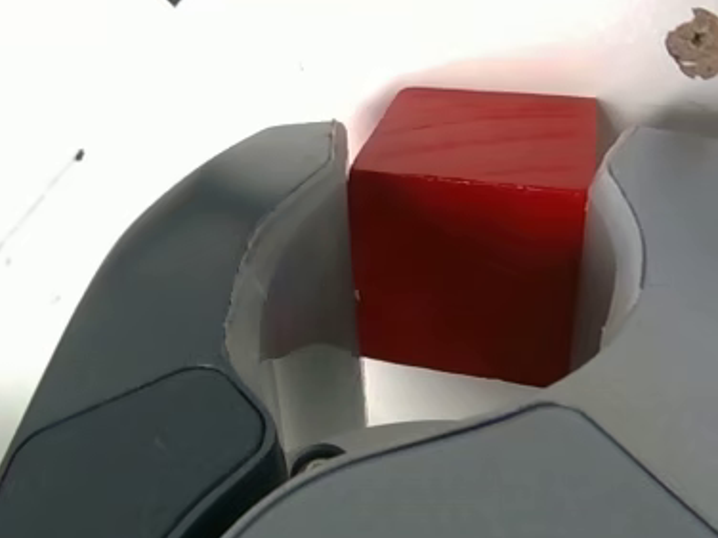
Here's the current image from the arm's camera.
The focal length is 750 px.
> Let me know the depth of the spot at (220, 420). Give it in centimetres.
Around 7.1 centimetres
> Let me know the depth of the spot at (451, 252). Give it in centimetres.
Around 12.2 centimetres
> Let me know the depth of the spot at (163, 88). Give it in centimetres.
Around 17.2 centimetres
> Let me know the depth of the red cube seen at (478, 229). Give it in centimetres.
Around 11.9 centimetres
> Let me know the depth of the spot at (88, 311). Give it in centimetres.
Around 8.5 centimetres
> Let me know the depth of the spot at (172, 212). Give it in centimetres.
Around 9.7 centimetres
